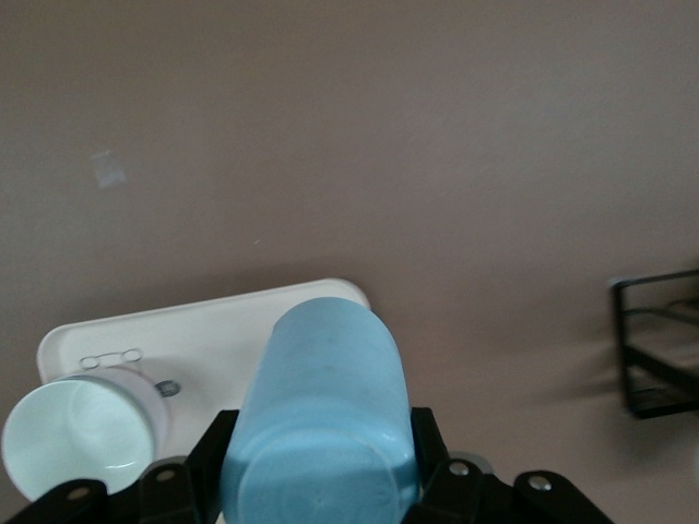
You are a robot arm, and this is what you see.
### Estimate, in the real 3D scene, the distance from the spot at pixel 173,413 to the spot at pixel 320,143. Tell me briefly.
~28.6 cm

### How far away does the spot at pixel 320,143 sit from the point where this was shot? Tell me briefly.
About 36.7 cm.

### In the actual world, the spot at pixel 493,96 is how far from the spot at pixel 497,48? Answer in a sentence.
That's roughly 3.9 cm.

